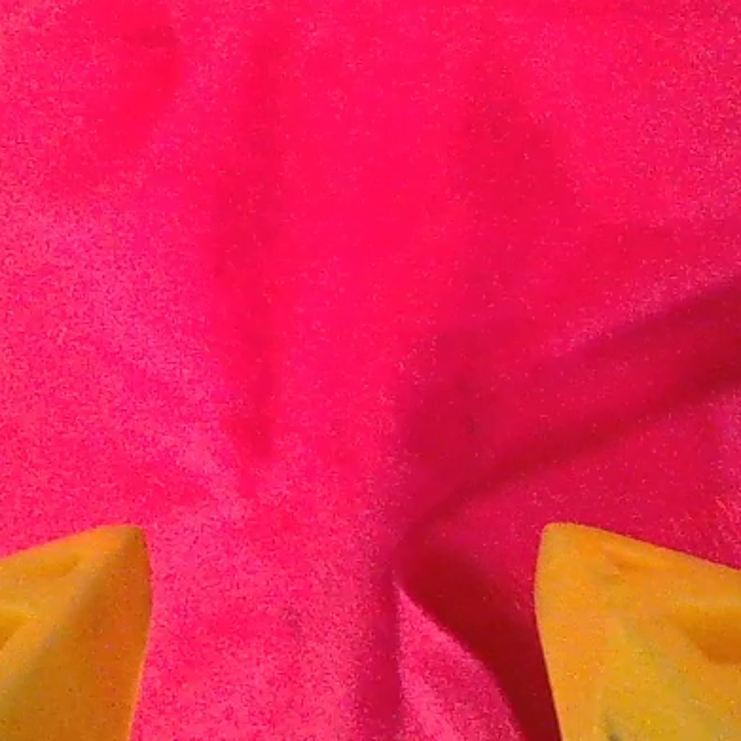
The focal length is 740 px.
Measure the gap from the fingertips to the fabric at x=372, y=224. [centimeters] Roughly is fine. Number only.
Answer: 6
